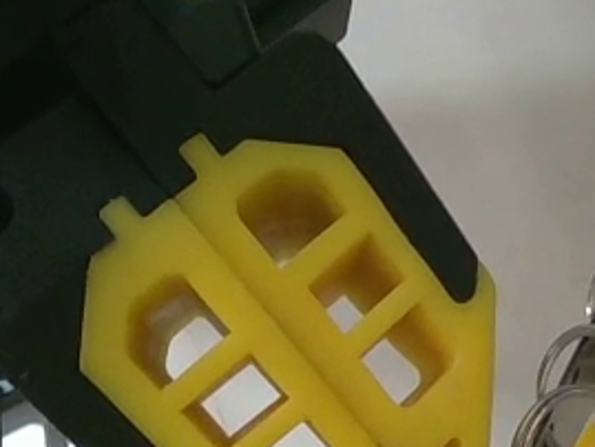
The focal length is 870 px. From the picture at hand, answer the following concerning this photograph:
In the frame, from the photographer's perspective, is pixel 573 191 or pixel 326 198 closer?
pixel 326 198

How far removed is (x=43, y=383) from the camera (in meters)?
0.097

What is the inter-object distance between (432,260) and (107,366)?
4.0cm

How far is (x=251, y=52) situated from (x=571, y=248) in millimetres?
215

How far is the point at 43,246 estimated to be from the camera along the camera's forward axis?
9.7 centimetres

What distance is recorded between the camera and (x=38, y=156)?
9.9cm

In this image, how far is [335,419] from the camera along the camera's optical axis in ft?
0.341

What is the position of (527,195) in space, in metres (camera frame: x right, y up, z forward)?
(0.083, 0.010, 0.307)

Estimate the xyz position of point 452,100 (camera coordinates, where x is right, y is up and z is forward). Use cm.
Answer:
(6.2, 4.8, 34.3)

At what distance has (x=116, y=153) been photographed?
0.328 ft

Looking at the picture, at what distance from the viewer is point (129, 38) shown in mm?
98

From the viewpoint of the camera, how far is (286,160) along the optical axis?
0.102 meters

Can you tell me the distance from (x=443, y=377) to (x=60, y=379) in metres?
0.045

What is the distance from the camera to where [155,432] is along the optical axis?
0.099 meters

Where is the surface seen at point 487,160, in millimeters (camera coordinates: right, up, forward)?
(71, 24, 322)

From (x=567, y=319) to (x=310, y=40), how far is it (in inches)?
7.99

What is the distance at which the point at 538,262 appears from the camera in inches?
11.52

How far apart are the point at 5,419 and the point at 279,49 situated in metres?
0.301
